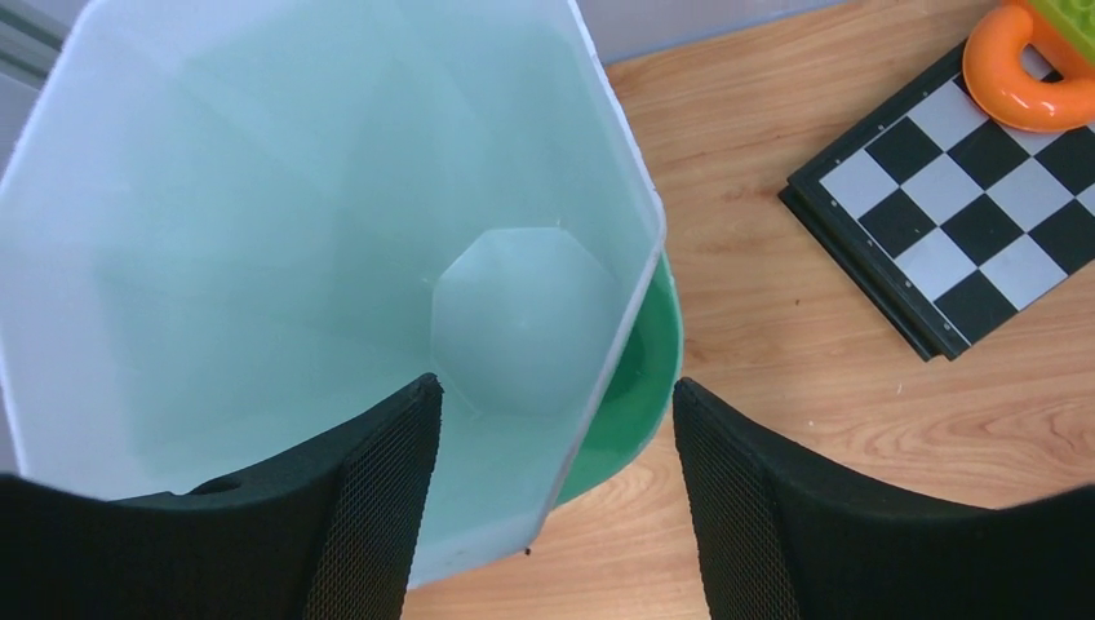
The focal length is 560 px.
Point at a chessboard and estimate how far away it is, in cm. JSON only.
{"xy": [944, 199], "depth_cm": 36.1}
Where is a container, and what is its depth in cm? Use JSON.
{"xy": [332, 206], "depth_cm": 30.9}
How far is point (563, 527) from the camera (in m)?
0.424
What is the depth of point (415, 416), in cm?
12.2
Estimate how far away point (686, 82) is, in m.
0.441
